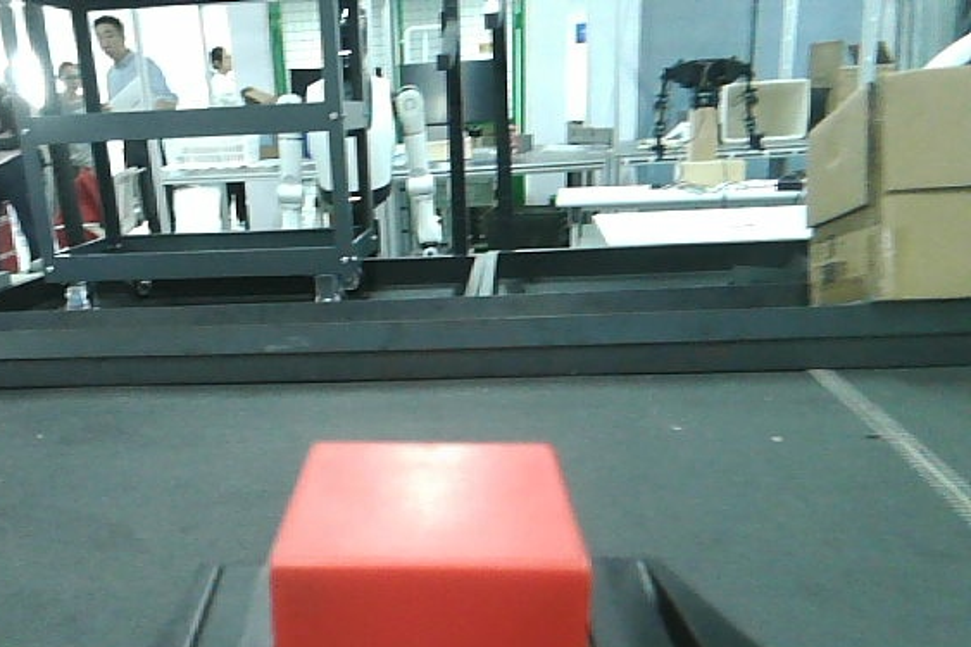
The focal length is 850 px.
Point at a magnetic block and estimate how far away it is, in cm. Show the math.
Pixel: (432, 565)
Opposite edges: (275, 633), (587, 633)
Span in pixels = 587 - 275 = 312 px
Physical span ≈ 3.1 cm
Depth = focal length × physical span / span in pixels = 850 × 3.1 / 312 = 8.4 cm
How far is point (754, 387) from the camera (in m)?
0.979
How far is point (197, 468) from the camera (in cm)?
85.6
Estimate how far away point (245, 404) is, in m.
1.028
